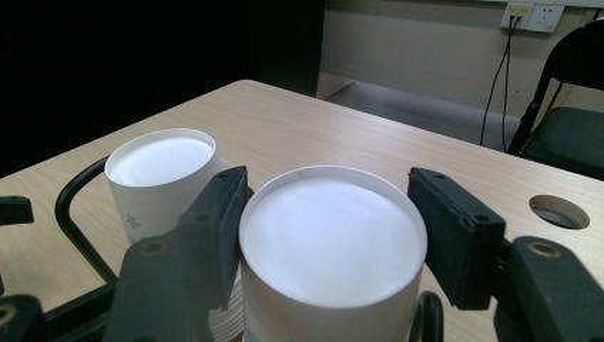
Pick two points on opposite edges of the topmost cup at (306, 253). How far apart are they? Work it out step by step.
Actual size ≈ 4.6 cm
Edge pixels: (242, 253), (425, 253)
Size in pixels = 425 − 242 = 183 px
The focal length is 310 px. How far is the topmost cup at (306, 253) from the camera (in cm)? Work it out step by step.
Distance = focal length × actual size ÷ size in pixels = 310 × 4.6 ÷ 183 = 7.8 cm
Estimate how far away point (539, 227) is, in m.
0.29
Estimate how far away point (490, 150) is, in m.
0.40
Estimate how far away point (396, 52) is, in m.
1.43
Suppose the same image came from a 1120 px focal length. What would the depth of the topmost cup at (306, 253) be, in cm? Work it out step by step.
Distance = focal length × actual size ÷ size in pixels = 1120 × 4.6 ÷ 183 = 28.2 cm
